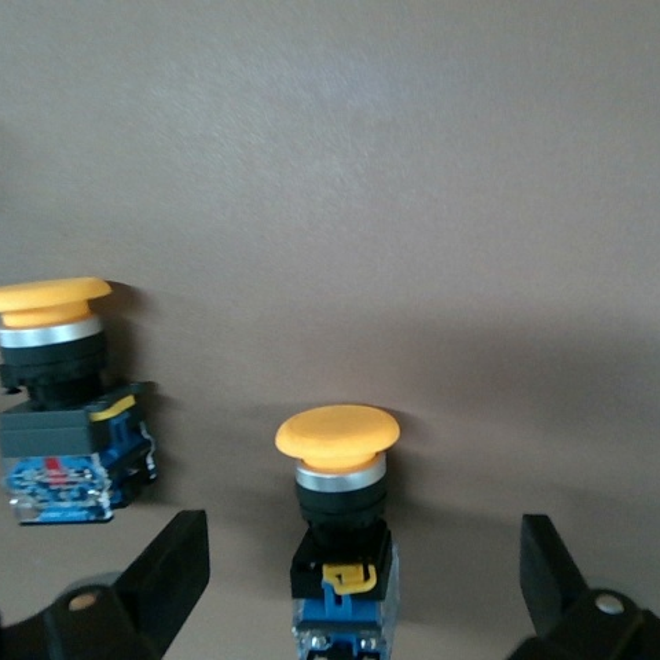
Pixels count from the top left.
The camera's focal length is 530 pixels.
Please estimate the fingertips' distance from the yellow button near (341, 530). 0.4 inches, roughly.
